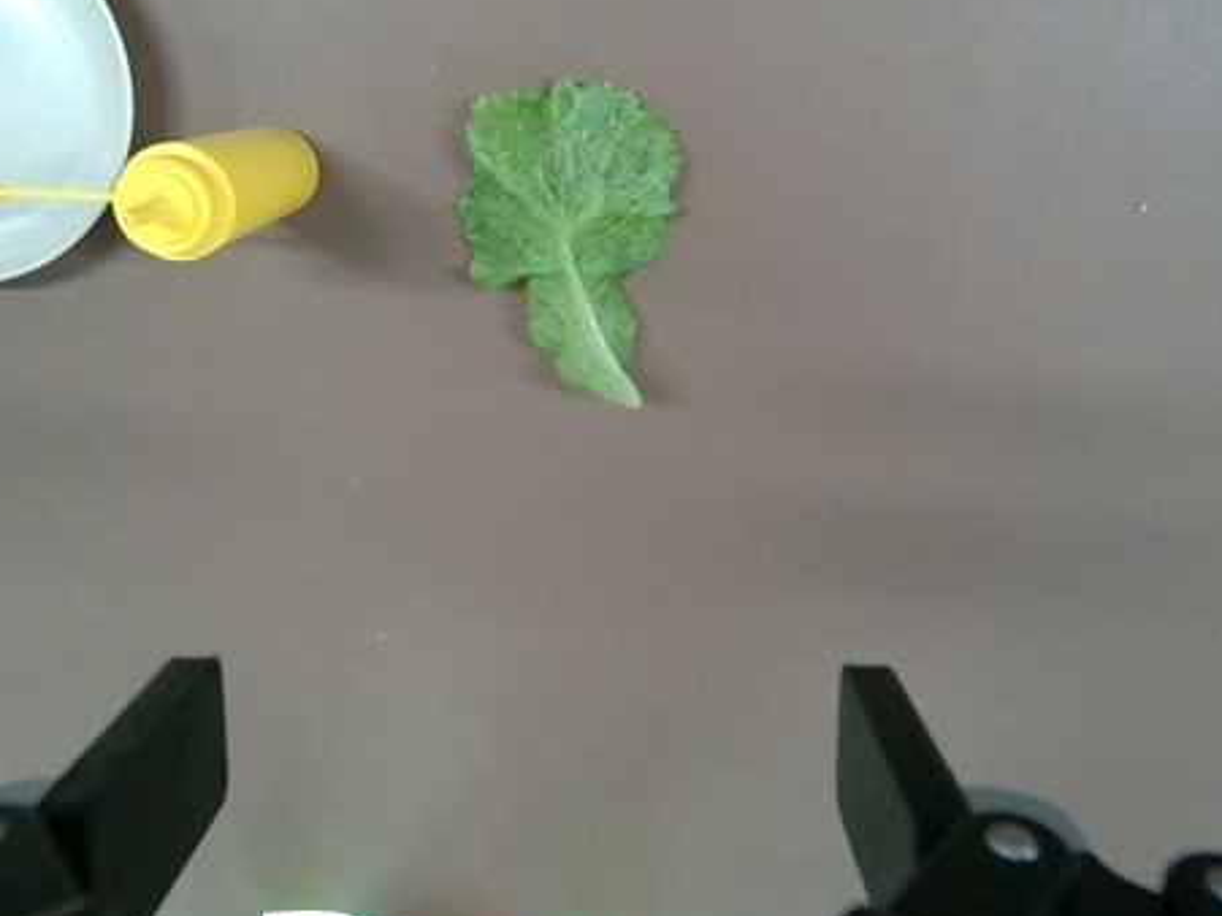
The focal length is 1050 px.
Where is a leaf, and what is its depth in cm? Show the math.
Position in the image: (564, 201)
Opposite edges: (548, 351), (584, 82)
Apparent span = √((584 - 548)² + (351 - 82)²) = 271 px
Physical span ≈ 14.0 cm
Depth = focal length × physical span / apparent span = 1050 × 14.0 / 271 = 54.2 cm
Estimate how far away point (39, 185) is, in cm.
55.0
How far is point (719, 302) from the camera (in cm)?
57.0
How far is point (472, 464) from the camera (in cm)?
59.0
